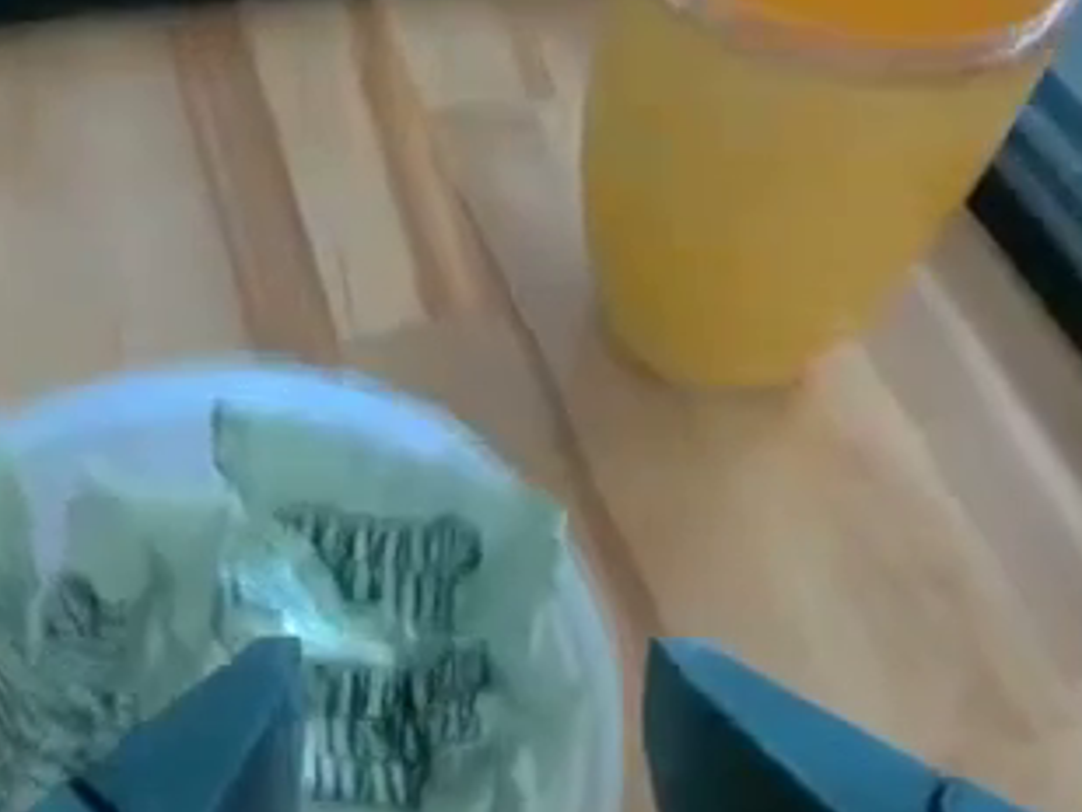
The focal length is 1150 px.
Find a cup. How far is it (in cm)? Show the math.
Pixel: (761, 208)
Opposite edges: (586, 134), (1003, 134)
Size in the image = 1003 - 586 = 417 px
Real size: about 8.0 cm
Distance = focal length * real size / size in the image = 1150 * 8.0 / 417 = 22.1 cm
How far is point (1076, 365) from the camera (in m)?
0.290
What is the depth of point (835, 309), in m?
0.248
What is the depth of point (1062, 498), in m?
0.267
